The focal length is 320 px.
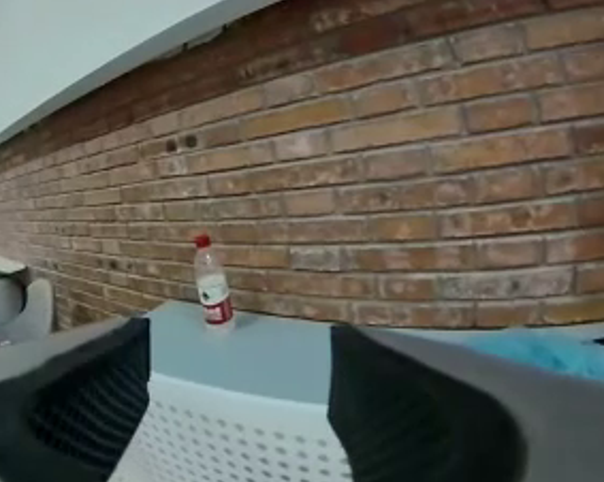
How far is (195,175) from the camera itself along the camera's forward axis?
2.459ft

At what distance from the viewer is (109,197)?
0.91 m

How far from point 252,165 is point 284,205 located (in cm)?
11.3

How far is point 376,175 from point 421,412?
55.4cm

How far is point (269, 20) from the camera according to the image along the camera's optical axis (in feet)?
1.82

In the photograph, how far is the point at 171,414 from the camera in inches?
10.41

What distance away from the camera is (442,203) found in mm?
567

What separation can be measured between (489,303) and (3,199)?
2192 millimetres

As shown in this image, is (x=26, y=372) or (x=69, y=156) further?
(x=69, y=156)

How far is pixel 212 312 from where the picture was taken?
689 millimetres

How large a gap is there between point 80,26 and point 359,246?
2.894ft

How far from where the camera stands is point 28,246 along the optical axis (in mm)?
1313

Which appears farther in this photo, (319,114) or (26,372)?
(319,114)

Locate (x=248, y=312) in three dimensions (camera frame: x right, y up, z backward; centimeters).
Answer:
(-12.9, -18.1, -81.2)

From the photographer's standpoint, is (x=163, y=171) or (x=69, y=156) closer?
(x=163, y=171)

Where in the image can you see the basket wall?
[257,472]

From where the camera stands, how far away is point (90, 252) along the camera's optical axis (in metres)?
1.05

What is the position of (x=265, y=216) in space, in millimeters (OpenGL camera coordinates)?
(-79, 53, -709)
